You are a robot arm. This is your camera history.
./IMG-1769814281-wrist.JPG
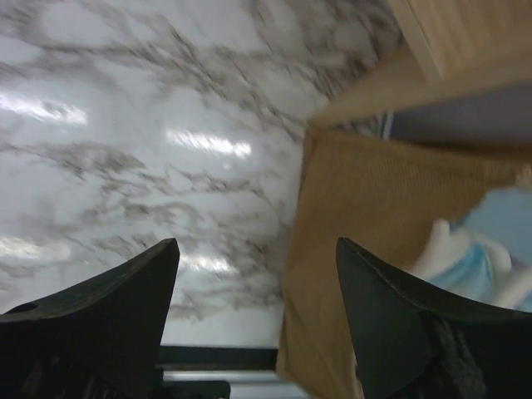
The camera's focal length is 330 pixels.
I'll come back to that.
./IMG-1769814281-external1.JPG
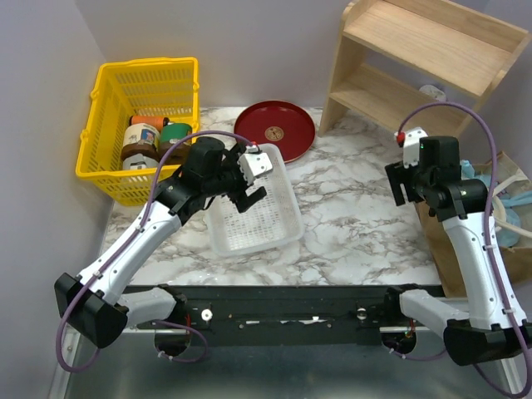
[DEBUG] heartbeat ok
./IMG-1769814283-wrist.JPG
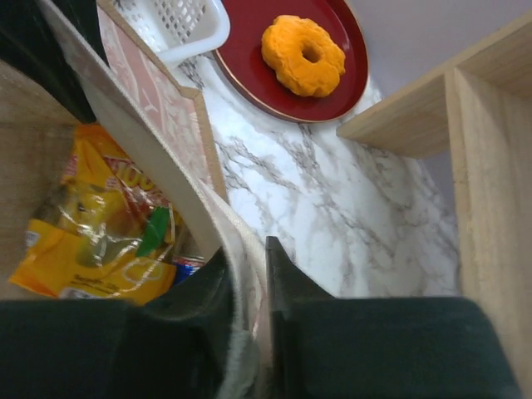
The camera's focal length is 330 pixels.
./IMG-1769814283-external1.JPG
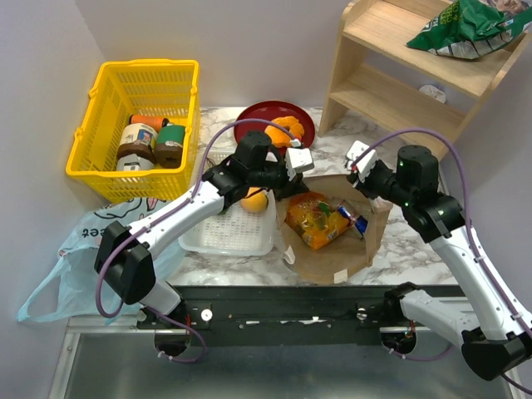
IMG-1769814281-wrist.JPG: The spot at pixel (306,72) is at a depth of 41.8 cm.
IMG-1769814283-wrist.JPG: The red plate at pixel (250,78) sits 48.7 cm from the camera.
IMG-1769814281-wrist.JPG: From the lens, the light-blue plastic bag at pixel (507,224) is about 19.8 cm away.
